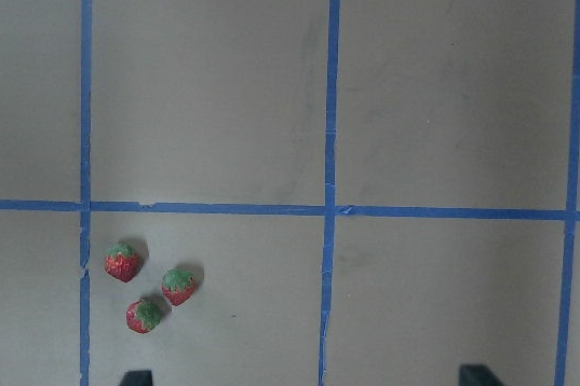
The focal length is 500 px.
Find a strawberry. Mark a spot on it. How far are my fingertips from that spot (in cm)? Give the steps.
Where the fingertips would meet: pixel (303, 379), depth: about 16.0 cm
Strawberry: pixel (123, 261), depth: about 47.8 cm
Ahead = object depth - fingertip depth = 47.8 - 16.0 = 31.8 cm
Right of the fingertips: about -14.7 cm
Down from the fingertips: about 0.2 cm
Straight-line distance = sqrt(ahead^2 + right^2 + down^2) = sqrt(31.8^2 + (-14.7)^2 + 0.2^2) = 35.0 cm
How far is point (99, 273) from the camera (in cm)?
50.4
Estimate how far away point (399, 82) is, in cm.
48.6
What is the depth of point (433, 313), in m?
0.499
